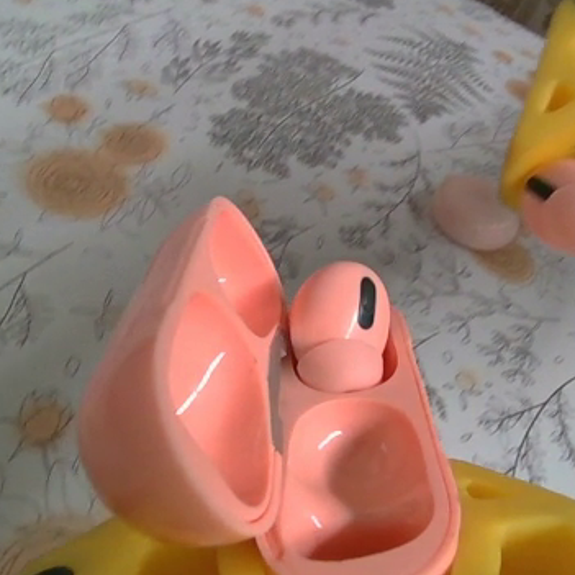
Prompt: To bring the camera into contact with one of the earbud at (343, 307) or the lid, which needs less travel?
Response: the lid

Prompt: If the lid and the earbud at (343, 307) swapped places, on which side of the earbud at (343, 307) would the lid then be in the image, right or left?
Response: right

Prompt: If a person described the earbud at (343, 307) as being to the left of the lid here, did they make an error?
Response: yes

